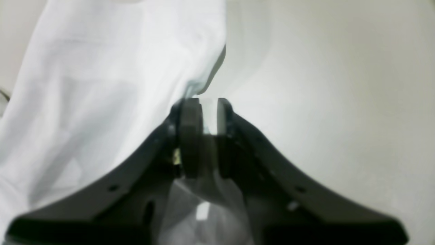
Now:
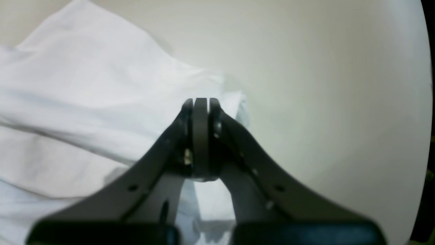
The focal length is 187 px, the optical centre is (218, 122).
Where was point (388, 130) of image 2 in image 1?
out of view
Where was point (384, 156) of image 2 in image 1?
out of view
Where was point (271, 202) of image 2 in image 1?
on the gripper
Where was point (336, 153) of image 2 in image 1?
out of view
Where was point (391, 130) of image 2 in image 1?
out of view
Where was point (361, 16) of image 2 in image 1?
out of view
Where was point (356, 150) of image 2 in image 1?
out of view
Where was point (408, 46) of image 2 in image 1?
out of view
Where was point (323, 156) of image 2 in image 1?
out of view
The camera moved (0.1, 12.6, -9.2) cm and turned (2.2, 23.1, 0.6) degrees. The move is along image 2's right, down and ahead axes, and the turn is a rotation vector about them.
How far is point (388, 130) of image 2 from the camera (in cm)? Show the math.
Same point in image 1: out of view, so can't triangulate
Depth ≈ 26.6 cm
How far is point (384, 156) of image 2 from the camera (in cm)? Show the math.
Same point in image 1: out of view, so can't triangulate
Depth ≈ 25.7 cm
